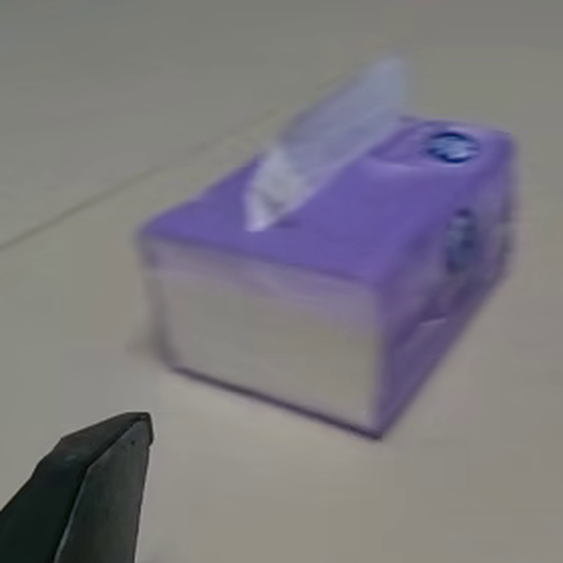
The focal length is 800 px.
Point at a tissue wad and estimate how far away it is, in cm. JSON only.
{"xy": [324, 312], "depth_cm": 25.7}
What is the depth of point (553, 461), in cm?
26.1
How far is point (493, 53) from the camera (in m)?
0.59
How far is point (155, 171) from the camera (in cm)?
48.5
